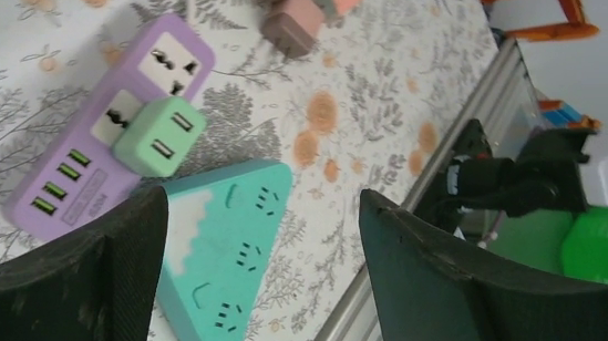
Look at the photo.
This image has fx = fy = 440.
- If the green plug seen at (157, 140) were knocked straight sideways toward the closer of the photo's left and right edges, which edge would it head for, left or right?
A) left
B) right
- A) left
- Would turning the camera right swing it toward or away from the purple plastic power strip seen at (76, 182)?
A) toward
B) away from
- B) away from
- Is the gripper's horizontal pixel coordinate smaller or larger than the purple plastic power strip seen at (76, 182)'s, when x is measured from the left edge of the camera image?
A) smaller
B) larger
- B) larger
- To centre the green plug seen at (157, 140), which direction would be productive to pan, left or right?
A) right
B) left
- B) left
